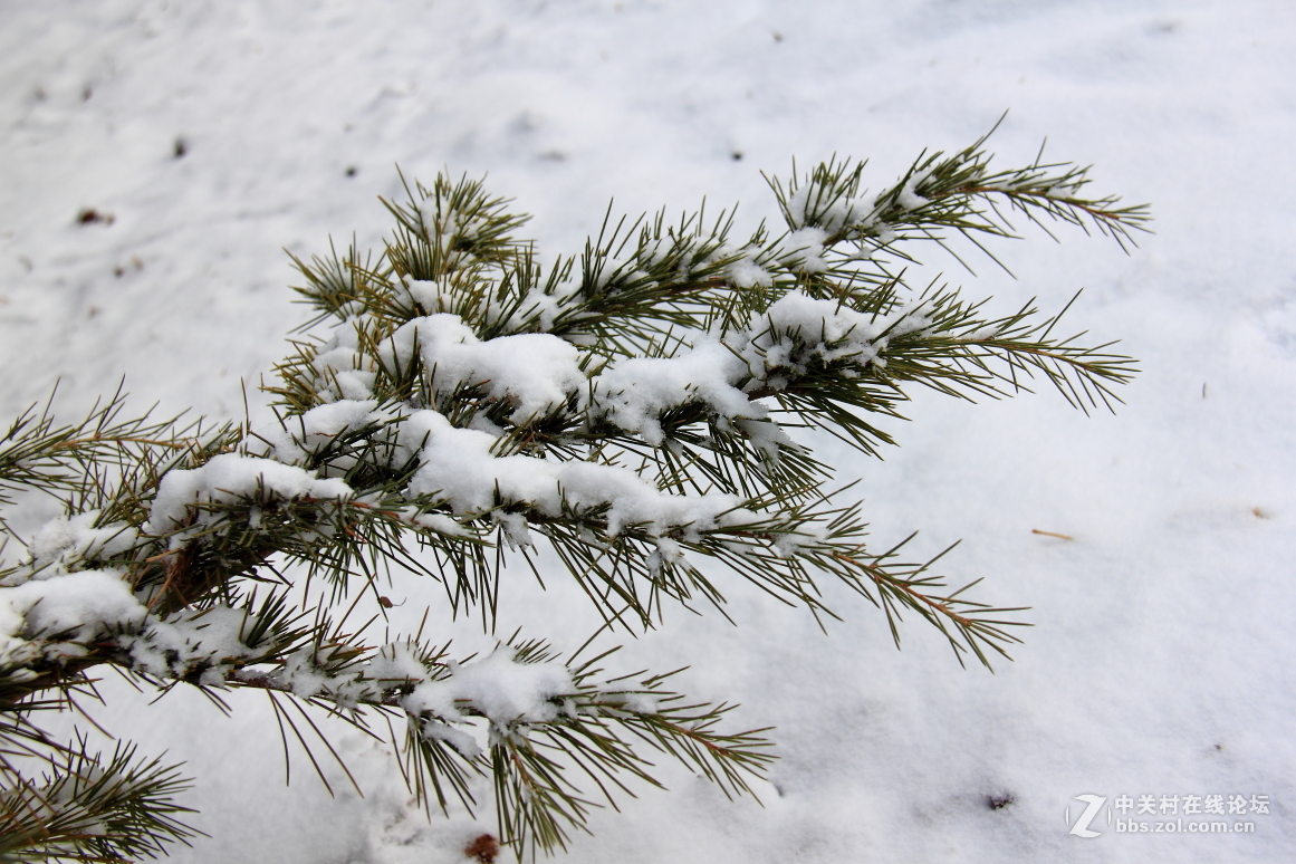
The camera's distance to the clump of snow at 552,483 comes out to 352 millimetres.
Along the camera's viewing axis, the point at 473,402 is 405 millimetres out.
A string stretched from the clump of snow at 552,483 to the point at 284,505 would measure 100 millimetres.
The point at 821,373 has a depth from the camera of 380 millimetres.
Measured from the camera, the point at 942,338 is 383 millimetres away.
The camera sees the point at 284,505 at a depth of 337 millimetres.
In the real scene, the point at 473,402 and the point at 821,373 are separated by 154 millimetres, point to point.
